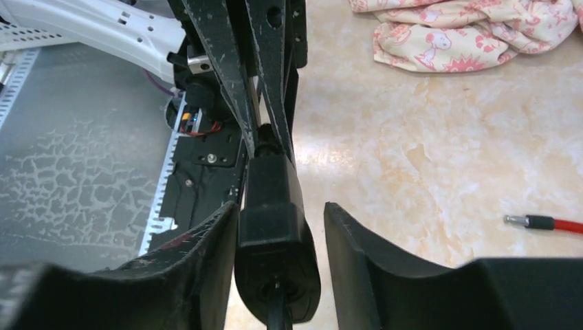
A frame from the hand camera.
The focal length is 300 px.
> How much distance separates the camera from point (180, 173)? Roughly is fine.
about 45 cm
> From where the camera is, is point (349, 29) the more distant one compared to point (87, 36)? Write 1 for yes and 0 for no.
1
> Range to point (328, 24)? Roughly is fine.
about 53 cm
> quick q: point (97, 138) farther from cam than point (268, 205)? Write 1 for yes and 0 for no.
1
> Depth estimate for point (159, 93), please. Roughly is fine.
about 52 cm
